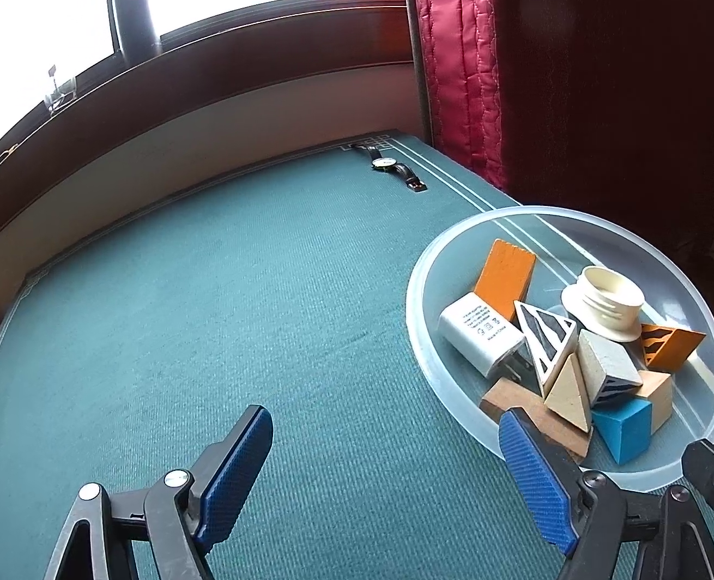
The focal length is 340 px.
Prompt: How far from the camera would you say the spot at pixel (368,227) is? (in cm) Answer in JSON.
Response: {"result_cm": 31.0}

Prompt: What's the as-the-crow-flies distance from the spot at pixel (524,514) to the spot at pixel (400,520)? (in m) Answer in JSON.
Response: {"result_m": 0.060}

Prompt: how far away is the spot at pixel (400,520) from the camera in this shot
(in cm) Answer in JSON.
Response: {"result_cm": 12.9}

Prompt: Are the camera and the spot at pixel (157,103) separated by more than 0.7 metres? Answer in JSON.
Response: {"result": false}

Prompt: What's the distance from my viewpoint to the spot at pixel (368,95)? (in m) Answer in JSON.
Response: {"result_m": 0.501}

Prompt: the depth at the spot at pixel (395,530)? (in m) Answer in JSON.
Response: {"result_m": 0.125}

